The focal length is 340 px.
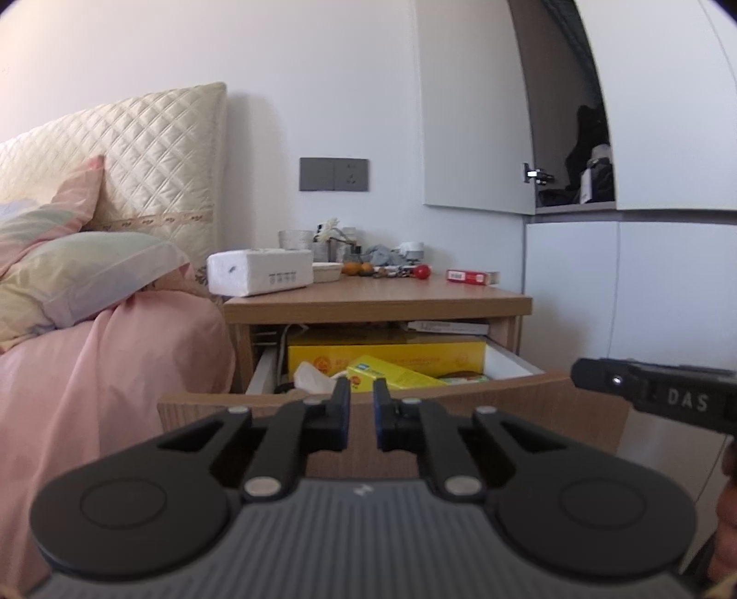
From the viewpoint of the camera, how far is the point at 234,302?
381mm

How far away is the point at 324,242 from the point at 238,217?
0.23 metres

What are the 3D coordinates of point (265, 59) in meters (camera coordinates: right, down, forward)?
(-0.271, -0.665, 0.712)

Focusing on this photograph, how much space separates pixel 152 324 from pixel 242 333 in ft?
0.42

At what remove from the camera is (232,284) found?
425mm

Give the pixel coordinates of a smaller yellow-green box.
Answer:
(392, 376)

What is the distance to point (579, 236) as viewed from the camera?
2.288 feet

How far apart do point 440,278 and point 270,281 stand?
0.36 meters

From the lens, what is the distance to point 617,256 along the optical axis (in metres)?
0.58

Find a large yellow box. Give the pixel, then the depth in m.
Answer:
(387, 350), 0.434 m

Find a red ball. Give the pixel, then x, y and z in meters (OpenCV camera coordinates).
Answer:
(422,272), at (0.109, -0.065, 0.652)

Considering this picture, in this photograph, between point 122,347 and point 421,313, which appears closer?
point 122,347

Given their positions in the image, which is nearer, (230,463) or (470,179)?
(230,463)

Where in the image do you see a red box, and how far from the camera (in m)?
(472,277), 0.578 m

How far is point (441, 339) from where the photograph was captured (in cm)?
47.0

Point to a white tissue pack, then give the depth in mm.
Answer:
[258, 272], 425 mm

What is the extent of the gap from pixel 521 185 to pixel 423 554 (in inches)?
40.15

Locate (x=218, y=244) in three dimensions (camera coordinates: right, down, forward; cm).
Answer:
(-32.8, -13.7, 69.9)

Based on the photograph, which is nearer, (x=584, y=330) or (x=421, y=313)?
(x=421, y=313)

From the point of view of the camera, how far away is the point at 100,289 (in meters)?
0.34

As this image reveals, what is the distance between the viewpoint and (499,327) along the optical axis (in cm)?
46.2

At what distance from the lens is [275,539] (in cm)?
4.4
